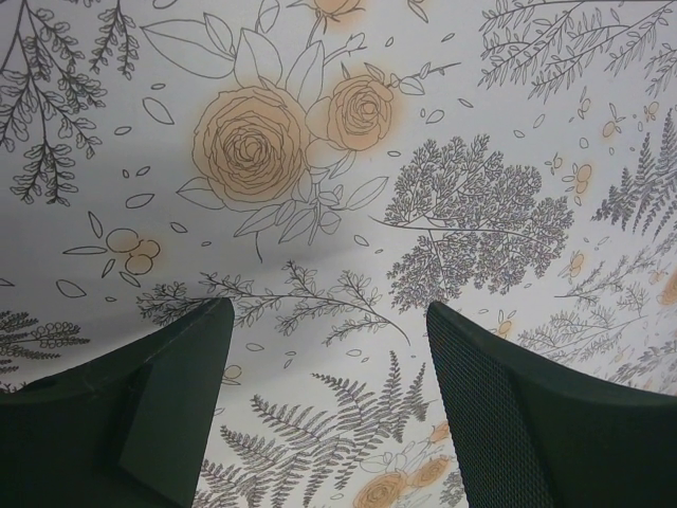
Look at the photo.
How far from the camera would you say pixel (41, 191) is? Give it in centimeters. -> about 11.6 centimeters
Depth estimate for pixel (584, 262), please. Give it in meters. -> about 0.254 meters
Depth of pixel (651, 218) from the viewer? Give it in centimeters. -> about 26.7 centimeters
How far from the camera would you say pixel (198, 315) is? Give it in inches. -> about 4.8 inches
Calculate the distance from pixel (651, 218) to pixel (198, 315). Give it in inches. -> about 11.4 inches
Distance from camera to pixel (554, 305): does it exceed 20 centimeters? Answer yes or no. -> yes
